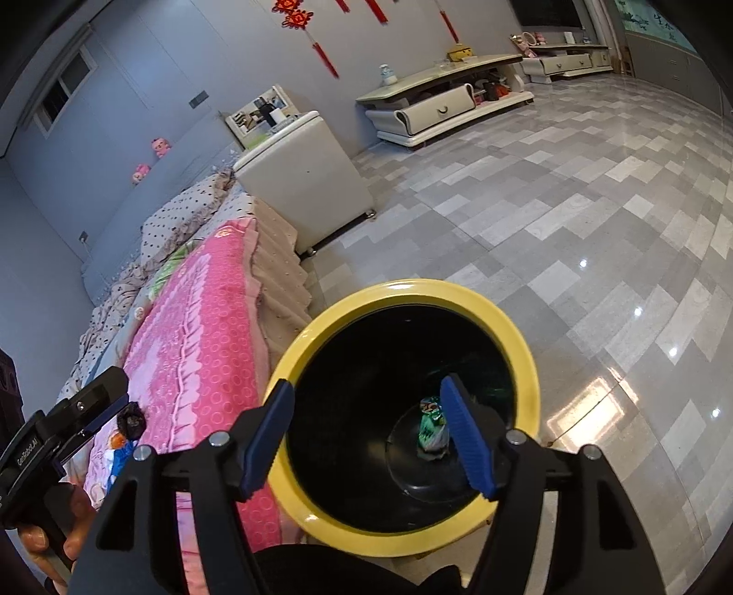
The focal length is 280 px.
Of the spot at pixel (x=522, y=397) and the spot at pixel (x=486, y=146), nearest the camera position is the spot at pixel (x=522, y=397).
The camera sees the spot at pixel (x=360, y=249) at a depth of 123.0 centimeters.
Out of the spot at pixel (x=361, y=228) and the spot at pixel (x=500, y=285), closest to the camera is the spot at pixel (x=500, y=285).
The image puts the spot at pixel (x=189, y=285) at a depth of 54.6 centimeters.
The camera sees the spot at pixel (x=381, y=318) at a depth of 33.1 centimeters.
